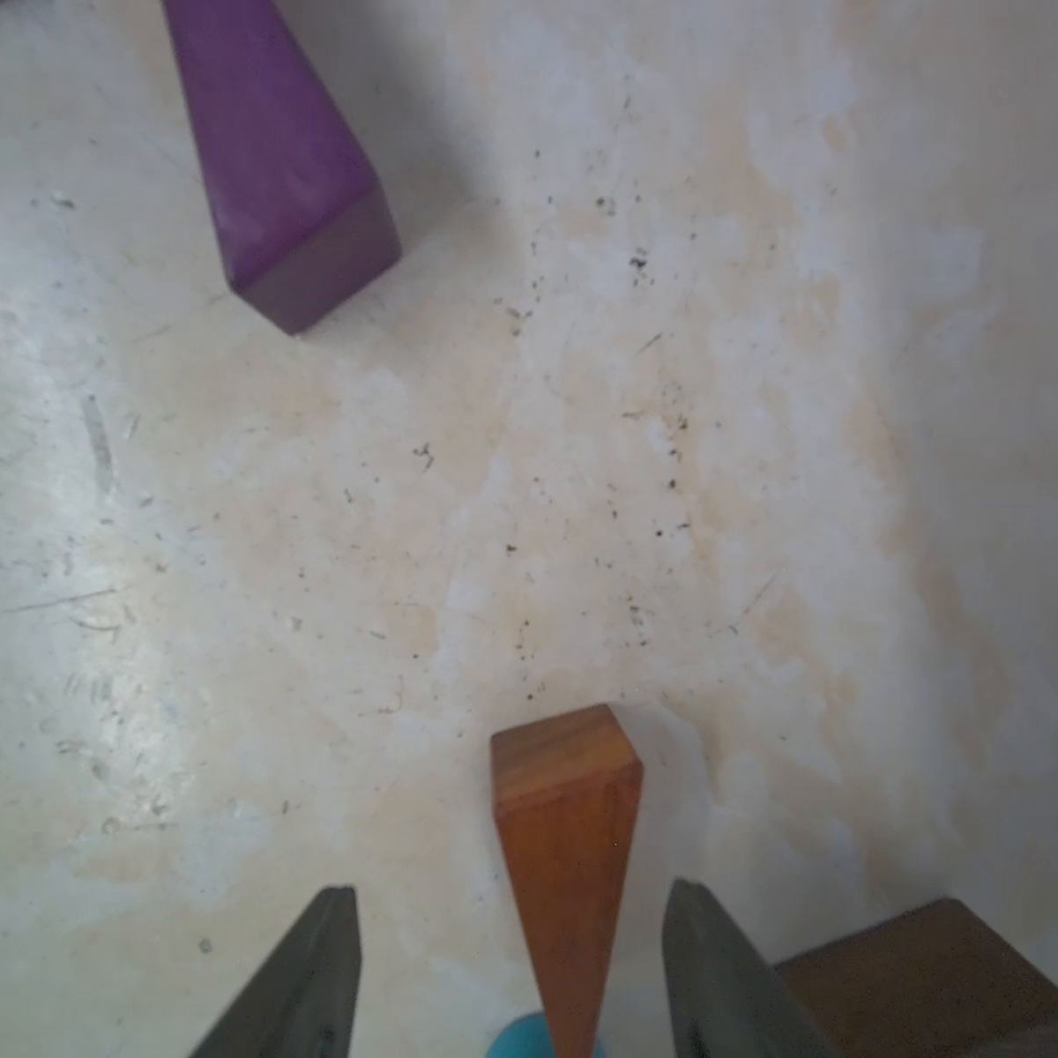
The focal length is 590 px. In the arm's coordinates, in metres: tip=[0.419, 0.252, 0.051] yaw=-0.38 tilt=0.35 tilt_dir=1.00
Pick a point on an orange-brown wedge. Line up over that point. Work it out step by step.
Orange-brown wedge: at (565, 843)
Going straight down, the gripper lands at: (517, 869)
Error right in the image ≈ 0.008 m
Error up in the image ≈ 0.004 m
Image right, in the arm's axes = (cos(yaw), sin(yaw)) = (cos(-0.38), sin(-0.38)) = (0.929, -0.371)
Image up, in the arm's axes = (-sin(yaw), cos(yaw)) = (0.371, 0.929)
Move = error right × image right + error up × image up = 0.008 × (0.929, -0.371) + 0.004 × (0.371, 0.929) = (0.009, 0.001) m
Target = tip + move = (0.419, 0.252) + (0.009, 0.001) = (0.428, 0.253) m
Length of the move = √(0.009² + 0.001²) = 0.009 m
Lined up before moving (within 0.02 m)? 0.009 < 0.02, so yes
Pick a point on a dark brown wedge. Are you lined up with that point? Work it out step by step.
Dark brown wedge: at (927, 981)
Going straight down, the gripper lands at: (517, 869)
Error right in the image ≈ 0.089 m
Error up in the image ≈ -0.036 m
Image right, in the arm's axes = (cos(yaw), sin(yaw)) = (cos(-0.38), sin(-0.38)) = (0.929, -0.371)
Image up, in the arm's axes = (-sin(yaw), cos(yaw)) = (0.371, 0.929)
Move = error right × image right + error up × image up = 0.089 × (0.929, -0.371) + (-0.036) × (0.371, 0.929) = (0.069, -0.066) m
Target = tip + move = (0.419, 0.252) + (0.069, -0.066) = (0.488, 0.186) m
Length of the move = √(0.069² + (-0.066)²) = 0.095 m
Lined up (within 0.02 m)? 0.095 ≥ 0.02, so no
